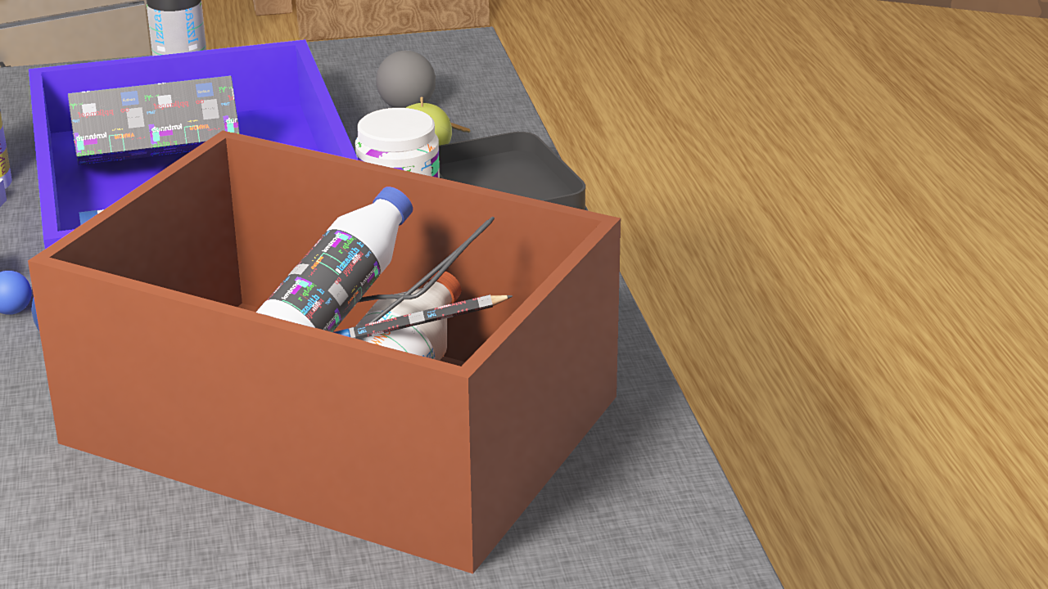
1. Need to know the nearer one: the bottle at pixel [341, 264] or the ball at pixel [405, 79].
The bottle.
2. Give the 3D distance separating the bottle at pixel [341, 264] and the pencil at pixel [423, 316]. Answer in m.
~0.07 m.
3. How far back from the lens is the pencil at pixel [423, 316] in m?
~1.38 m.
4. What distance separates point [339, 50] from the camera in m?
~2.17 m.
5. Point [88, 267] — depth in m?
~1.43 m.
